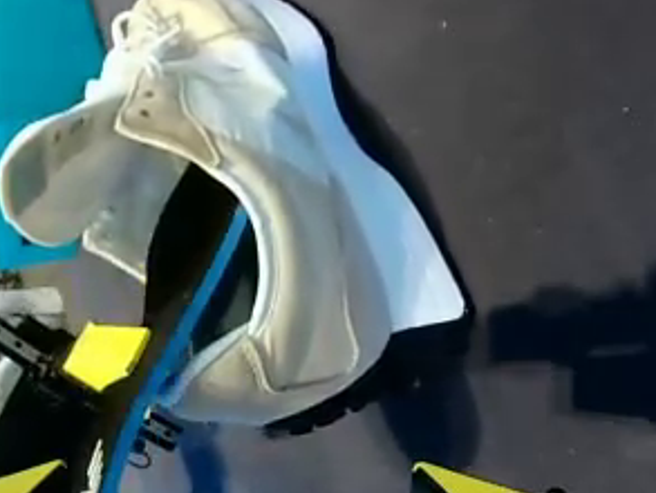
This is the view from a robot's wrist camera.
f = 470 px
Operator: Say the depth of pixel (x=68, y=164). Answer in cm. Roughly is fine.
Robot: 18 cm
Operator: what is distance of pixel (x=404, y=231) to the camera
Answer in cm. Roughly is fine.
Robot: 20 cm
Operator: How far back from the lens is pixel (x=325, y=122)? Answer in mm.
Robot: 212 mm
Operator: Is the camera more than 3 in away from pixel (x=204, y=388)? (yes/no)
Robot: yes
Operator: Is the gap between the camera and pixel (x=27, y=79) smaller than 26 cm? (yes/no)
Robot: no
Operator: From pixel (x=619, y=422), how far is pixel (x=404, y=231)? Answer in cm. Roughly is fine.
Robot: 12 cm
